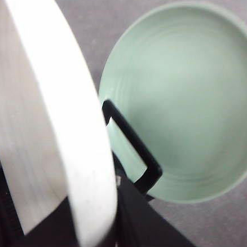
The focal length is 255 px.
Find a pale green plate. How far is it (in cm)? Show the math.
Location: (192, 101)
Endpoints: (150, 11), (237, 184)
Size in the image = √((237 - 150)² + (184 - 11)²) = 194 px
Actual size ≈ 19.0 cm
Depth = focal length × actual size / size in the image = 255 × 19.0 / 194 = 25.0 cm
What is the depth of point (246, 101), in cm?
23.2
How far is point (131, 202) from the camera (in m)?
0.094
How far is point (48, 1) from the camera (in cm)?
7.6
